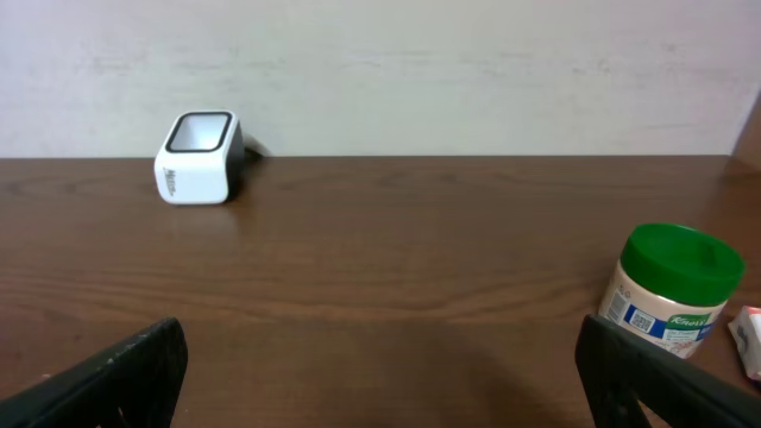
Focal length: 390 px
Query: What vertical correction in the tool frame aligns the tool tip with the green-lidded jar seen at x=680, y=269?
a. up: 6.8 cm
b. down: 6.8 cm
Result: b
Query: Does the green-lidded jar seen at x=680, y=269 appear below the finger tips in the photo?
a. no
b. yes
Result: a
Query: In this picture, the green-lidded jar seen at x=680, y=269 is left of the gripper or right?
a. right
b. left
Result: a
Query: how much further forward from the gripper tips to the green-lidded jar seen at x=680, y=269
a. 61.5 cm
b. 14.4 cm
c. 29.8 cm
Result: b
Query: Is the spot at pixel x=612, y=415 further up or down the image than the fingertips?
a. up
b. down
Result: b
